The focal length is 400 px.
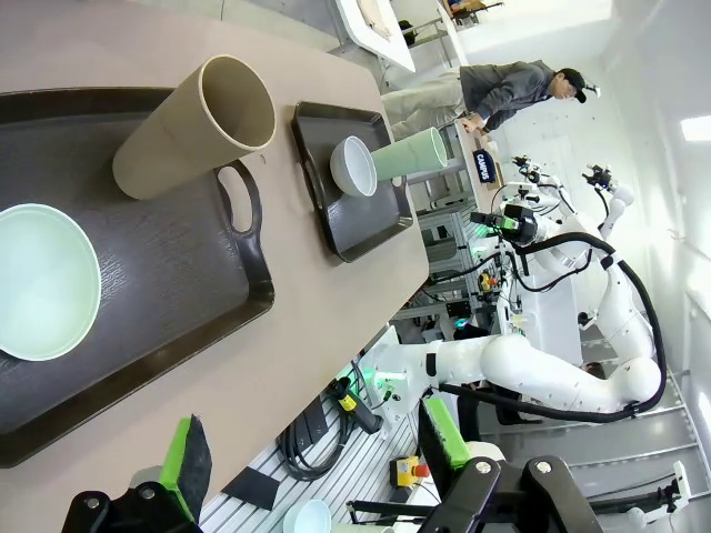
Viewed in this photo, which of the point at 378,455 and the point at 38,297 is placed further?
the point at 378,455

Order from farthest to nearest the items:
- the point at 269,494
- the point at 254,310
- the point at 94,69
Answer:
the point at 269,494
the point at 254,310
the point at 94,69

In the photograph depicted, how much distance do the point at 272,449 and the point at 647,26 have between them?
3.767m

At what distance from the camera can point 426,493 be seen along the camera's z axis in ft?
3.308

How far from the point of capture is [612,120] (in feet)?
12.195

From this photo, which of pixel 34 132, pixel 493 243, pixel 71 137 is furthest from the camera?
pixel 493 243

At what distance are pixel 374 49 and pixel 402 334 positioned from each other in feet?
7.418

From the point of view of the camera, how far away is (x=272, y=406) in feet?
1.639

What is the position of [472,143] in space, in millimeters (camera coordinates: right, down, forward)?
(757, -788, 2260)

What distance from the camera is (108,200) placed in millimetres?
342

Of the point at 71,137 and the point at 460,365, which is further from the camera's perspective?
the point at 460,365

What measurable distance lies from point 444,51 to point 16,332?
3958 millimetres

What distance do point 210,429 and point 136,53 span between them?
0.447m

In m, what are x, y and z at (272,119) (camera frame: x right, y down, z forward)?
(-0.064, -0.135, 0.329)

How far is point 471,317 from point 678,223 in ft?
7.691

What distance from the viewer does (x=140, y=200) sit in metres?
0.375

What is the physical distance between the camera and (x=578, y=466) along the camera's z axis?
278.8cm

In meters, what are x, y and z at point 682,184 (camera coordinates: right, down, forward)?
(2.913, -0.781, 2.563)

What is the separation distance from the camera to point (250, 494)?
590mm

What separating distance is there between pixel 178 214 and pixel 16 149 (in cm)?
19.7

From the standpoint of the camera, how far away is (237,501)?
1.874 ft

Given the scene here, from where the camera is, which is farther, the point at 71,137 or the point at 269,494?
the point at 269,494

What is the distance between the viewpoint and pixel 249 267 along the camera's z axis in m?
0.496
